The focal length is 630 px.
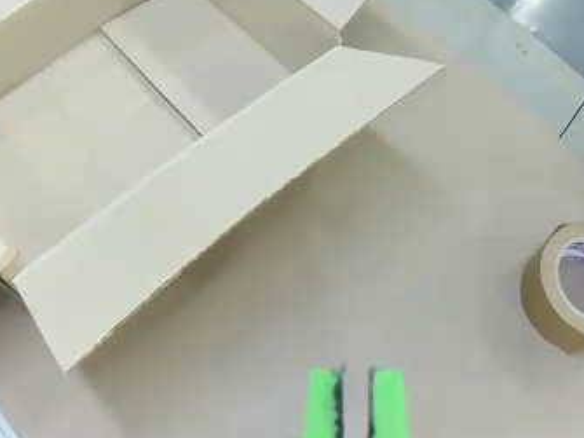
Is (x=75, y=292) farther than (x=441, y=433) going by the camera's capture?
No

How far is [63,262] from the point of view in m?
0.440

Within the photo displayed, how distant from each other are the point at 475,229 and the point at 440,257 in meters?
0.048

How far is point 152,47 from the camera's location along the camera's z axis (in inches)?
26.00

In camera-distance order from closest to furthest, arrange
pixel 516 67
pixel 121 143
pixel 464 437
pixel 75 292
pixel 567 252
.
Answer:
1. pixel 75 292
2. pixel 464 437
3. pixel 567 252
4. pixel 121 143
5. pixel 516 67

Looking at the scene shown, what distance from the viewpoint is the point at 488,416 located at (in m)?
0.498

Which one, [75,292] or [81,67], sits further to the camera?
[81,67]

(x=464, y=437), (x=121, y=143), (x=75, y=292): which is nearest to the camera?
(x=75, y=292)

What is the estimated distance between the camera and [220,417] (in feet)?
1.614

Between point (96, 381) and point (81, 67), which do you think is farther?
point (81, 67)

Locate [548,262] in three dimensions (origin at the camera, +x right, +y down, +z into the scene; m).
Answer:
(0.223, 0.037, 0.511)

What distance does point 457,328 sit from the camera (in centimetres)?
53.3

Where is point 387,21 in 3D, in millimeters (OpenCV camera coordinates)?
(109, -228, 690)

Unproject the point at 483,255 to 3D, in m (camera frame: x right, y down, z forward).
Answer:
(0.179, 0.034, 0.565)

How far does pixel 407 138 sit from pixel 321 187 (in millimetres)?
105

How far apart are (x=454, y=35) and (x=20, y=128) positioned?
1555 millimetres

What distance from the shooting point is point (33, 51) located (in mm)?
614

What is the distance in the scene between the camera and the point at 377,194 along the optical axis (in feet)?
1.934

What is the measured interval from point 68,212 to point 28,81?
0.179 meters

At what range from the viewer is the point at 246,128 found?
479 millimetres

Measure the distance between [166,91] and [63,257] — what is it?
0.253 m

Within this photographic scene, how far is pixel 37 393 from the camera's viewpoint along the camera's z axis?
0.493 m

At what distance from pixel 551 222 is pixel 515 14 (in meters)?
1.586
